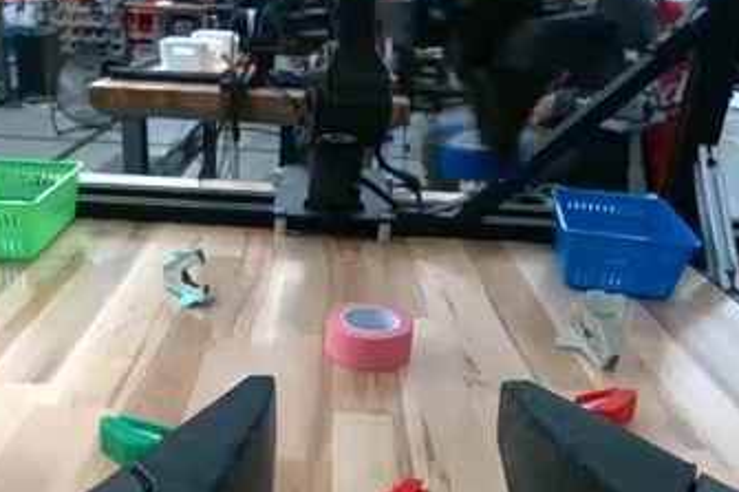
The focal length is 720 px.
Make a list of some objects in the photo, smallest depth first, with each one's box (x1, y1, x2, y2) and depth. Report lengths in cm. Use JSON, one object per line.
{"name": "green clamp", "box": [99, 415, 172, 466], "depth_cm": 37.4}
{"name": "pink tape roll", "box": [324, 302, 413, 371], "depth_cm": 48.1}
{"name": "blue plastic basket", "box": [554, 188, 701, 300], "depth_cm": 61.7}
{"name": "wooden workbench", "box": [88, 77, 410, 126], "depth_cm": 143.6}

